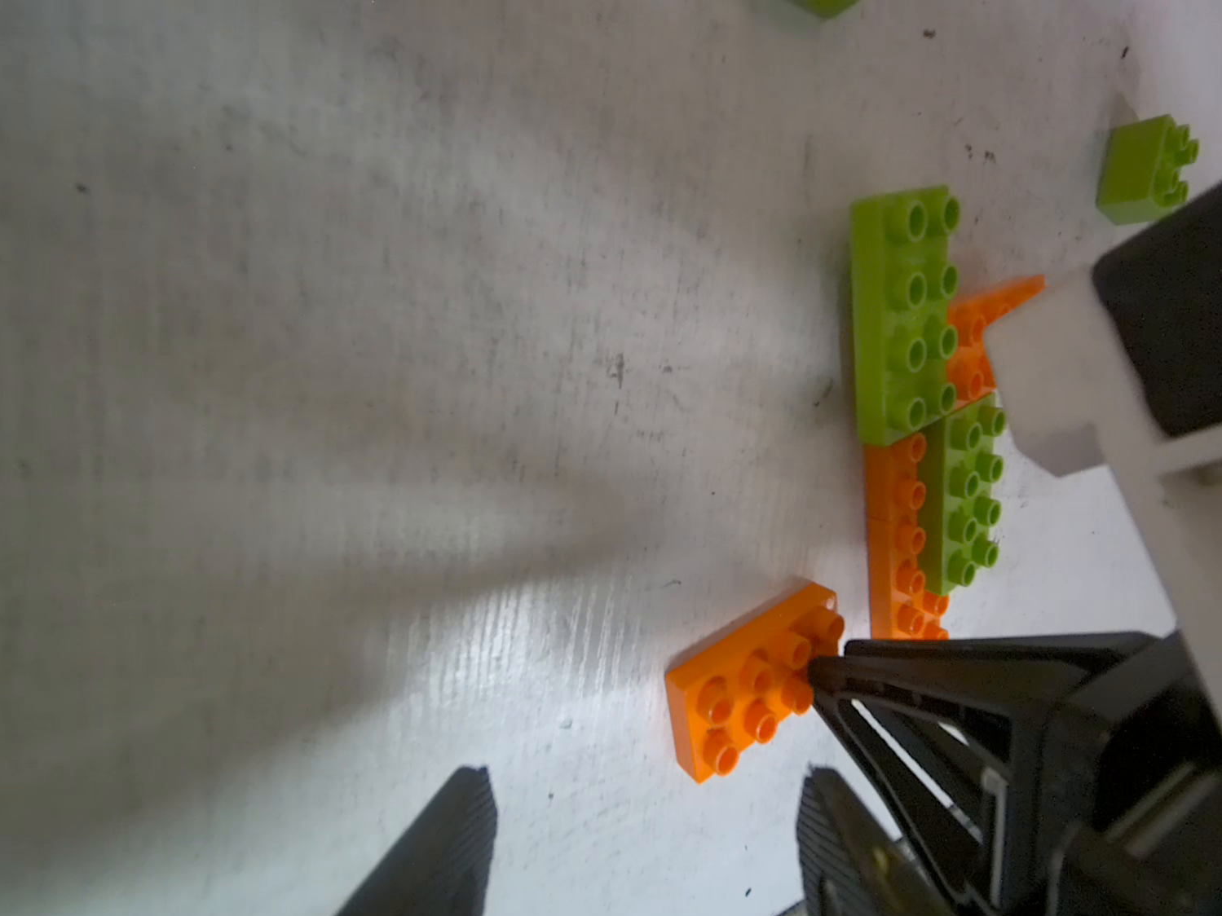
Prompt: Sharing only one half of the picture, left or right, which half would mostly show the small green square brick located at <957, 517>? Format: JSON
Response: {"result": "right"}

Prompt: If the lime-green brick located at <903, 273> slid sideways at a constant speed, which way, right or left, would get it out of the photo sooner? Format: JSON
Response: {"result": "right"}

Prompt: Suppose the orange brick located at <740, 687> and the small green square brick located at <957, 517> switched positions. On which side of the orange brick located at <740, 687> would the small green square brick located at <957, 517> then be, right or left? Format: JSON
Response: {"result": "left"}

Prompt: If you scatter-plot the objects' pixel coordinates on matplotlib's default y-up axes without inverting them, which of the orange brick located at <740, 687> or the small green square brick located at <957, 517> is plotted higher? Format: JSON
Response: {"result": "the orange brick"}

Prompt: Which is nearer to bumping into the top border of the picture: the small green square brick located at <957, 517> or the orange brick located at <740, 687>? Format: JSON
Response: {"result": "the small green square brick"}

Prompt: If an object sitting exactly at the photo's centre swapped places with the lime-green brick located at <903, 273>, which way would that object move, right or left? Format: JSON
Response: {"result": "right"}

